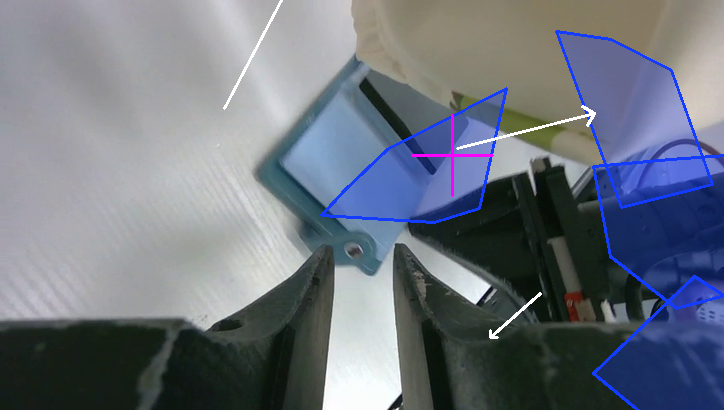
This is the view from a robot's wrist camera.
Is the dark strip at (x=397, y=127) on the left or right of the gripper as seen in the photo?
The dark strip at (x=397, y=127)? right.
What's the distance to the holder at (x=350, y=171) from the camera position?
219 millimetres, roughly.
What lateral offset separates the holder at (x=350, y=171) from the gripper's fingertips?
Looks like 8 millimetres left.
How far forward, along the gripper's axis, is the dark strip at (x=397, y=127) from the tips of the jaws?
Around 109 millimetres forward.
